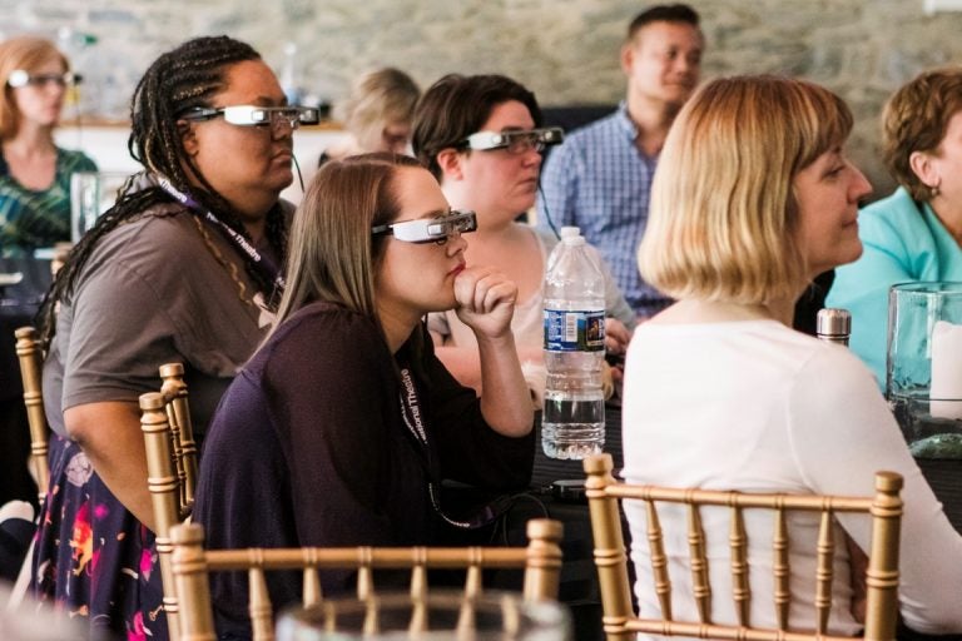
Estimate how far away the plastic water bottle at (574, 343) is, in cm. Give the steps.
Endpoints: (575, 227), (572, 460)
Actual span ~ 40.9 cm
Apparent span = sqrt((575 - 572)**2 + (460 - 227)**2) = 233 px
Focal length ~ 2950 px
Depth = focal length * actual span / apparent span = 2950 * 40.9 / 233 = 517.8 cm
